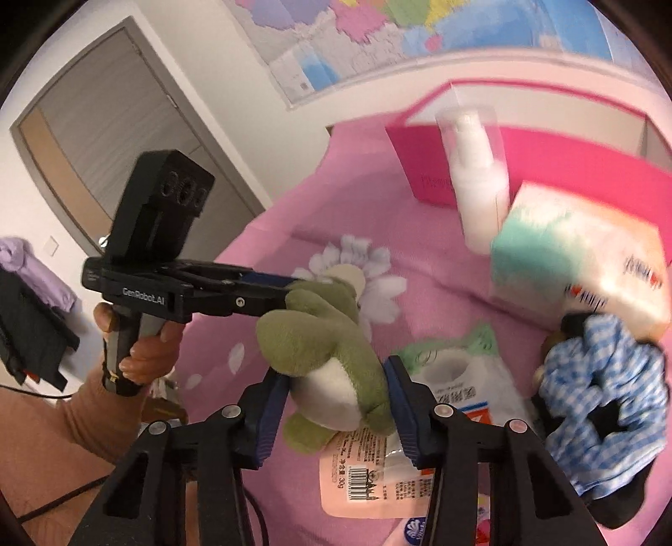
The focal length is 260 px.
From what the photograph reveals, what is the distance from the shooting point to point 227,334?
277mm

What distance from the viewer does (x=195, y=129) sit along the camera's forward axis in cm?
99.5

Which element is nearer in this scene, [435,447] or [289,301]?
[435,447]

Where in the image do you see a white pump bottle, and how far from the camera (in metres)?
(475, 184), 0.145 metres

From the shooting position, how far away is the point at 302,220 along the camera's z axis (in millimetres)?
360

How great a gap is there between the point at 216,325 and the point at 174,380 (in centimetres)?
9.5

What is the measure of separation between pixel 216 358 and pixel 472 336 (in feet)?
0.818

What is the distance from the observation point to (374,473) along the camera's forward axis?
0.105 metres

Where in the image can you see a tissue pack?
[576,260]

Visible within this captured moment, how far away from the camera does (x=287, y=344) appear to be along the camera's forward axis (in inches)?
3.67

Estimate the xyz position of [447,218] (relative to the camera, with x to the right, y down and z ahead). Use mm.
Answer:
(110, -76, 233)

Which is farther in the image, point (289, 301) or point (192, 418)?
point (192, 418)

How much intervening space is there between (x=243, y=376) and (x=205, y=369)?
67mm

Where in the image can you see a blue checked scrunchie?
(597,391)

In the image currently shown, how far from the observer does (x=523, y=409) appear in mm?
90

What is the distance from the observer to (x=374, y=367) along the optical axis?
106mm

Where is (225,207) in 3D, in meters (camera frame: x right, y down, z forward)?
(-0.612, -0.483, 1.265)

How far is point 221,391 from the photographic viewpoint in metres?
0.224

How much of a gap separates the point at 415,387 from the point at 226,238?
143.8 centimetres

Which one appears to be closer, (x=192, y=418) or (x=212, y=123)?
(x=192, y=418)
